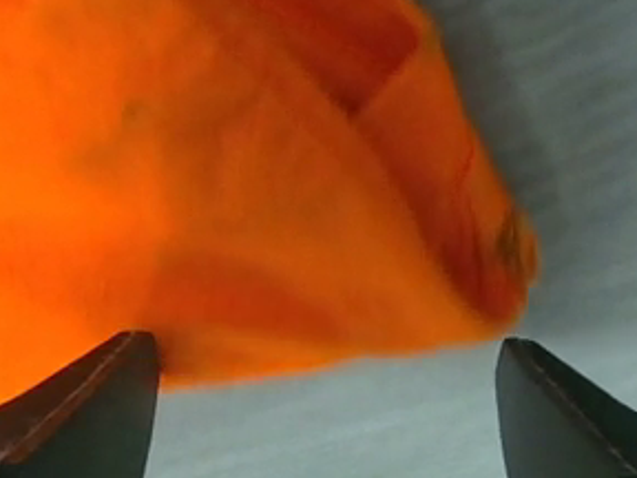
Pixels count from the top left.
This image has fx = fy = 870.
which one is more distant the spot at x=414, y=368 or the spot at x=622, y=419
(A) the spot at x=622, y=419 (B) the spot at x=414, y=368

(B)

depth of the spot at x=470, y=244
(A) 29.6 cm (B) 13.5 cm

(B)

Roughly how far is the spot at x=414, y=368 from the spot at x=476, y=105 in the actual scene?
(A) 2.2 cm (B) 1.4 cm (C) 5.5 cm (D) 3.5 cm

(C)

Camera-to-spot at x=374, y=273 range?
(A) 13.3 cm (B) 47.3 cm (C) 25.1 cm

(A)

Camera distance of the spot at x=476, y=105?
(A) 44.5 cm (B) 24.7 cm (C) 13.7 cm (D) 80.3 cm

(C)

